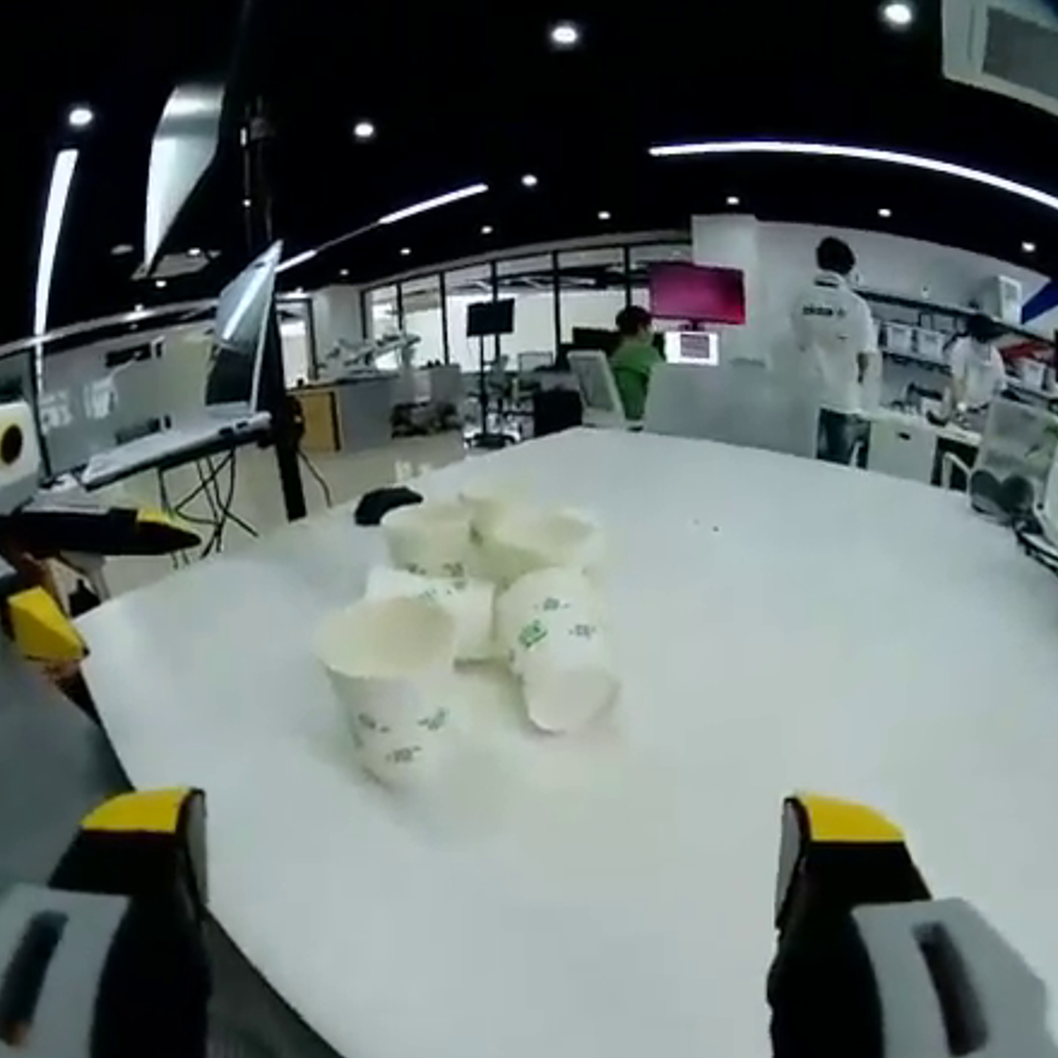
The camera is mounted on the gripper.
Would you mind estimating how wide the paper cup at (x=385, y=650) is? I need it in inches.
2.2 inches.
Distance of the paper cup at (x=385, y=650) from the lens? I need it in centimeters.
25.6 centimeters.
